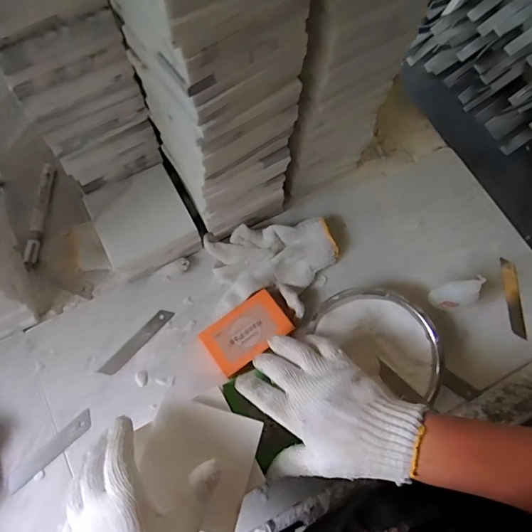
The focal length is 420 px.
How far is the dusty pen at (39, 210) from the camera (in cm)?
55.1
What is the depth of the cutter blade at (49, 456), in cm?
45.4
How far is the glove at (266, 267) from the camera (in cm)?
51.5
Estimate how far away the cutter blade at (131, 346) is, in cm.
49.3
